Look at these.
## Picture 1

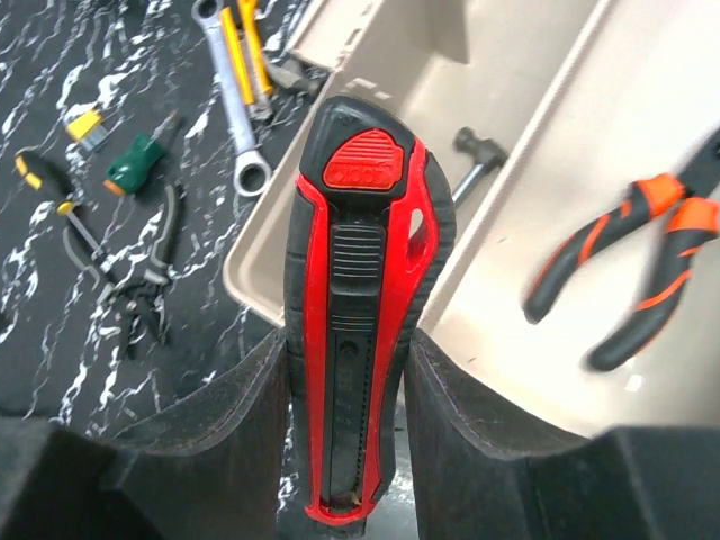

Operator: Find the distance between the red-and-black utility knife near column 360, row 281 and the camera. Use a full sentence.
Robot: Looking through the camera, the red-and-black utility knife near column 360, row 281 is about 0.119 m away.
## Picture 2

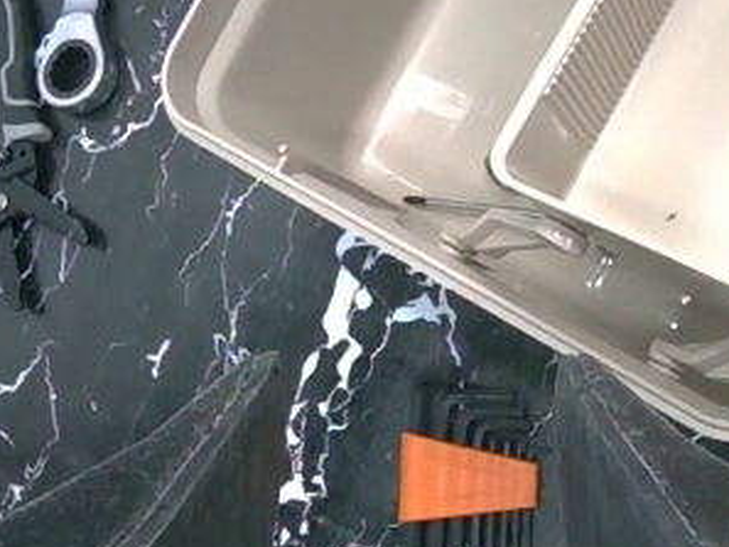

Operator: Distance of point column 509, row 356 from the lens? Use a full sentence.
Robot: In this image, the depth of point column 509, row 356 is roughly 0.385 m.
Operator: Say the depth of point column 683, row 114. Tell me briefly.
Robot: Point column 683, row 114 sits 0.247 m from the camera.
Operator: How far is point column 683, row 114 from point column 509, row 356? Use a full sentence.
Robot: The Euclidean distance from point column 683, row 114 to point column 509, row 356 measures 0.156 m.
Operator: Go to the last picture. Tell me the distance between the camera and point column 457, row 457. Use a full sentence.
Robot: Point column 457, row 457 appears at a camera distance of 0.376 m.
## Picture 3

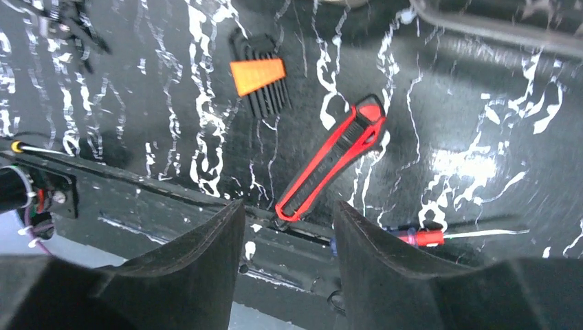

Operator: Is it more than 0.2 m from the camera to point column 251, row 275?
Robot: yes
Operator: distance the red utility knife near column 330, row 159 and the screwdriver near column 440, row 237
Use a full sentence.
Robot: The red utility knife near column 330, row 159 and the screwdriver near column 440, row 237 are 0.116 m apart.
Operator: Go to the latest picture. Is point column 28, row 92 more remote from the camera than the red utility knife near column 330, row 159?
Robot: yes
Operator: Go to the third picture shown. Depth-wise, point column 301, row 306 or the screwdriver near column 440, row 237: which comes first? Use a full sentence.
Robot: Looking at point column 301, row 306 and the screwdriver near column 440, row 237, the camera sits closer to the screwdriver near column 440, row 237.
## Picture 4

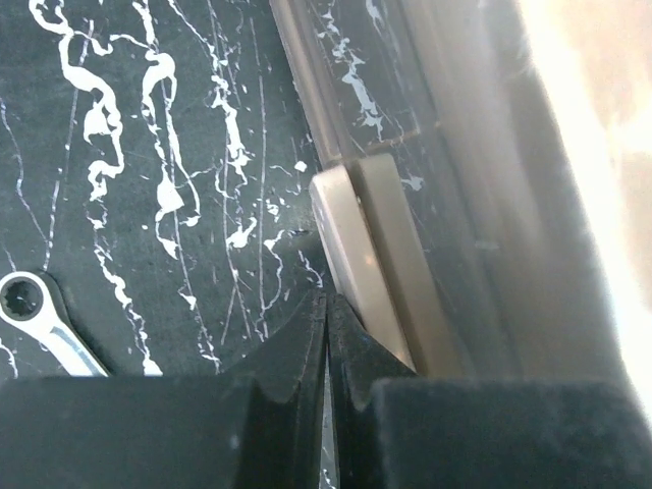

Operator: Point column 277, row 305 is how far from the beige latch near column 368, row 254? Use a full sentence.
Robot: The straight-line distance between the beige latch near column 368, row 254 and point column 277, row 305 is 0.137 m.
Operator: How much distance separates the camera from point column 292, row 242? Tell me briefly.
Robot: Point column 292, row 242 is at a depth of 0.261 m.
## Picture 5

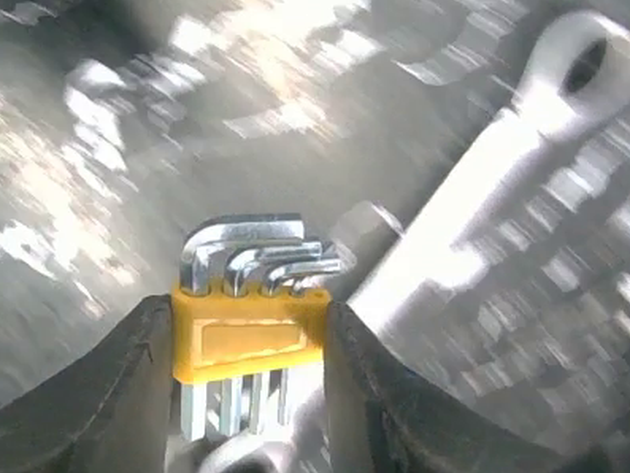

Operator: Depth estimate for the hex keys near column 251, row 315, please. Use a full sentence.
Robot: The range from the camera to the hex keys near column 251, row 315 is 0.134 m.
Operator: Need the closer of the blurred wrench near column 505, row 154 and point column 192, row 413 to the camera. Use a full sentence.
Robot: Of the blurred wrench near column 505, row 154 and point column 192, row 413, the lower depth value goes to point column 192, row 413.
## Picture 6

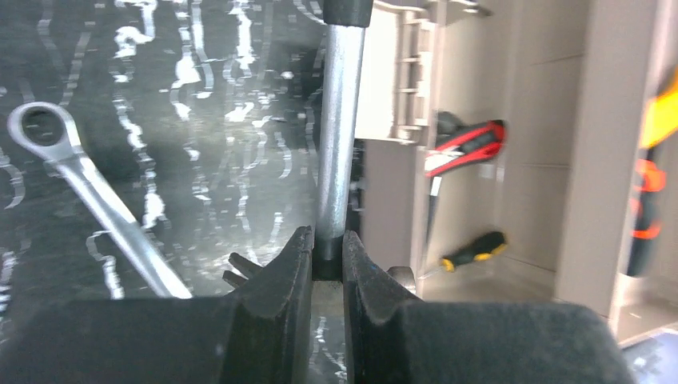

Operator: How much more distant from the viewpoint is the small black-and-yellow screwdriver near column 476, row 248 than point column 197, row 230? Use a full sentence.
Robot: The range offset of the small black-and-yellow screwdriver near column 476, row 248 beyond point column 197, row 230 is 0.102 m.
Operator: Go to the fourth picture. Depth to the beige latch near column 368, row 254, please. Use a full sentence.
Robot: The camera sees the beige latch near column 368, row 254 at a depth of 0.136 m.
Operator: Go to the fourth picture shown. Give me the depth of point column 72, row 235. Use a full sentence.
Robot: The z-distance from the camera to point column 72, row 235 is 0.262 m.
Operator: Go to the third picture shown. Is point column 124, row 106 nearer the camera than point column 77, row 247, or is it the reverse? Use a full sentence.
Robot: Measured from the camera, the closer of point column 124, row 106 and point column 77, row 247 is point column 124, row 106.
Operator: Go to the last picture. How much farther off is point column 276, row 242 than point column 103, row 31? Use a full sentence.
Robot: The additional distance from the camera to point column 276, row 242, beyond point column 103, row 31, is 0.072 m.
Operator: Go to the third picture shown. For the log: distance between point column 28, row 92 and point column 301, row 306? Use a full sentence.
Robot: The distance from point column 28, row 92 to point column 301, row 306 is 0.454 m.
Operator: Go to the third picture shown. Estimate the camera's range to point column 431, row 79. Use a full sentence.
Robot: Along the camera's viewing axis, point column 431, row 79 is 0.237 m out.
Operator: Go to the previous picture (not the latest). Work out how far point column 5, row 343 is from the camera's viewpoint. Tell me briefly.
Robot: The depth of point column 5, row 343 is 0.227 m.
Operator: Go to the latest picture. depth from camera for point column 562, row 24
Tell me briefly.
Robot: The scene depth at point column 562, row 24 is 0.341 m.
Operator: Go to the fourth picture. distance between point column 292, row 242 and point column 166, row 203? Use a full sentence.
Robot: From point column 292, row 242 to point column 166, row 203 it is 0.078 m.
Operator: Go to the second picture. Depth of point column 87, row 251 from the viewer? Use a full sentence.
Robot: Along the camera's viewing axis, point column 87, row 251 is 0.469 m out.
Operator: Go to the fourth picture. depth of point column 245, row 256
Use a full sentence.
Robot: The camera is separated from point column 245, row 256 by 0.262 m.
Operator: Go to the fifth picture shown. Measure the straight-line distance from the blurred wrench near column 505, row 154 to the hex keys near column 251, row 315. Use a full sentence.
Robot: The 3D distance between the blurred wrench near column 505, row 154 and the hex keys near column 251, row 315 comes to 0.153 m.
